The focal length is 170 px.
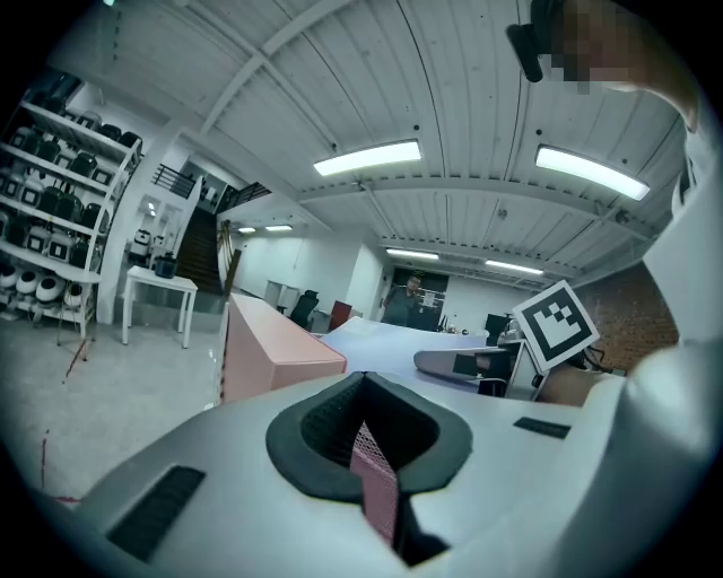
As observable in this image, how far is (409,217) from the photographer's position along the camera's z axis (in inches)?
122.95

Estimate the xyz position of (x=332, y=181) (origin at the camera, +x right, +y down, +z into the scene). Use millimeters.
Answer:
(-517, -1825, 2577)

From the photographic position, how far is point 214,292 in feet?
11.95

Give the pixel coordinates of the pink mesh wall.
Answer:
(375, 491)

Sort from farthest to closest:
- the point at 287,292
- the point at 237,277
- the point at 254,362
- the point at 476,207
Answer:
the point at 237,277 > the point at 287,292 > the point at 476,207 > the point at 254,362

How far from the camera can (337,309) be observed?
11.823ft

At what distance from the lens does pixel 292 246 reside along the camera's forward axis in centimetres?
462.2

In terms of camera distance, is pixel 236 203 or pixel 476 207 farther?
pixel 236 203

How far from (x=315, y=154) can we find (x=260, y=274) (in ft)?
13.71

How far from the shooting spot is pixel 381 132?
1486mm

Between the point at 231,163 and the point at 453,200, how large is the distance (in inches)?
140.30

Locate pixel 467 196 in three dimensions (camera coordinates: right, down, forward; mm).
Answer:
(1500, -1335, 2070)

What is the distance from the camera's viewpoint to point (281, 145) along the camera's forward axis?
1.88 metres

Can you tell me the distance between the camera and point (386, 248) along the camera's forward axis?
13.177ft

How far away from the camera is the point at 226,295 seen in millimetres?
3678

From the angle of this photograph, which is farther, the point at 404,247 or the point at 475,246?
the point at 404,247

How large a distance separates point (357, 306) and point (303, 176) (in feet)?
9.70

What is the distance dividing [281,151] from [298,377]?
3.11m
